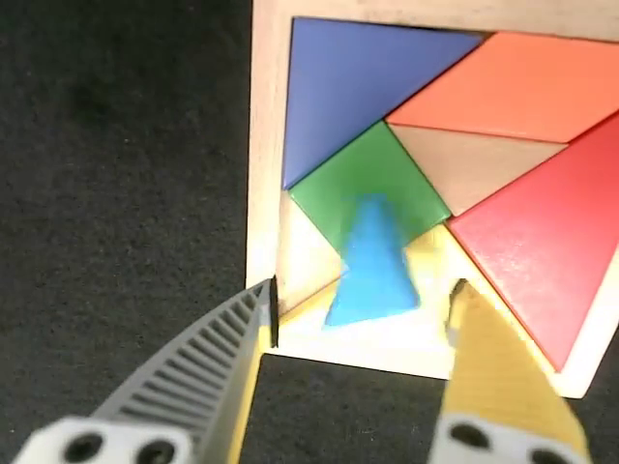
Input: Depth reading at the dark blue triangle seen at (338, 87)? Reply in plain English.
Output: Estimated at 12 centimeters.
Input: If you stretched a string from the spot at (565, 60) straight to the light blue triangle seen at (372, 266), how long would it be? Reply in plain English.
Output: Close to 7 centimeters.
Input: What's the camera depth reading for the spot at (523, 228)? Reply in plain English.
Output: 13 centimeters or so.
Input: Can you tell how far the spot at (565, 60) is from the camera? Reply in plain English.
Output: Approximately 11 centimeters.
